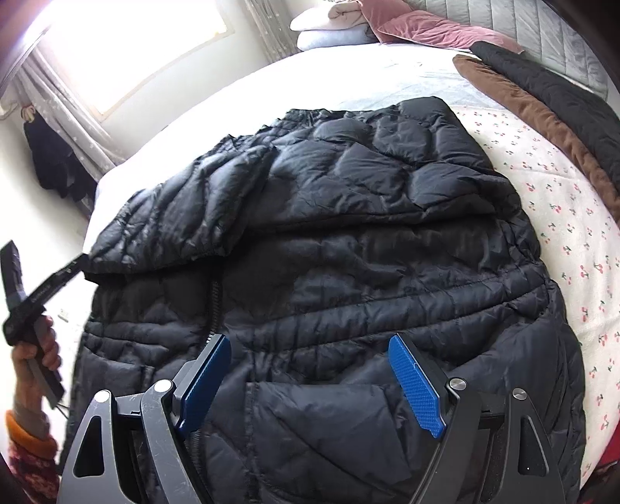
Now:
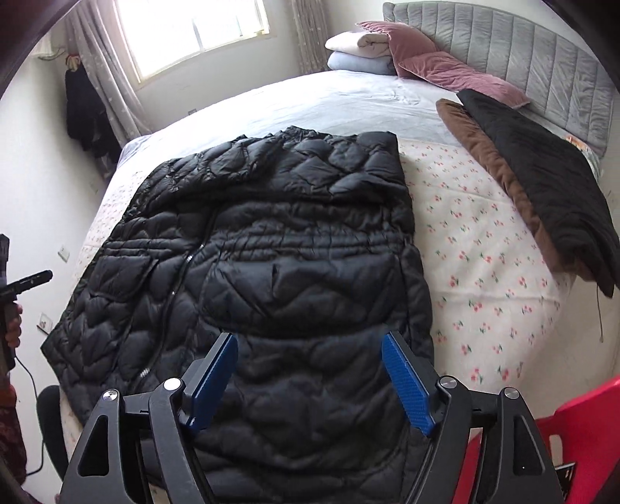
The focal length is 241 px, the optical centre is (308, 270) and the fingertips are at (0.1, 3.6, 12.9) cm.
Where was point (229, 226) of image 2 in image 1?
[251, 293]
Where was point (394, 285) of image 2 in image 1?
[565, 372]
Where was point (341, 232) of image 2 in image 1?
[457, 278]
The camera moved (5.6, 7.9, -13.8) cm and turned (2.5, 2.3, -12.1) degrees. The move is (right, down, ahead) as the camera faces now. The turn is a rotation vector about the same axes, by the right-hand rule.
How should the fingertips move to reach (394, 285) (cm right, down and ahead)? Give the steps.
Same point in image 1: (565, 372)
Lens distortion: too large to triangulate
Depth by eye ≈ 20.8 cm
Right of the camera ≈ 7.7 cm
Down from the camera ≈ 1.4 cm
From the fingertips = (right, down, depth) − fingertips = (7.7, 1.4, 20.8) − (0.1, 3.6, 12.9) = (7.6, -2.2, 7.9) cm
Would closing now pinch that exact spot? no
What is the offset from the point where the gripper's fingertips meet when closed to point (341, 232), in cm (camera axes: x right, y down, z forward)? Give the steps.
Same point in image 1: (457, 278)
Lens distortion: too large to triangulate
Depth by eye ≈ 28.5 cm
Right of the camera = (x − centre x) × depth / focal length = (341 − 308) × 28.5 / 241 = 3.9 cm
Down from the camera = (y − centre y) × depth / focal length = (232 − 270) × 28.5 / 241 = -4.5 cm
From the fingertips = (right, down, depth) − fingertips = (3.9, -4.5, 28.5) − (0.1, 3.6, 12.9) = (3.8, -8.1, 15.6) cm
Would closing now pinch that exact spot? no
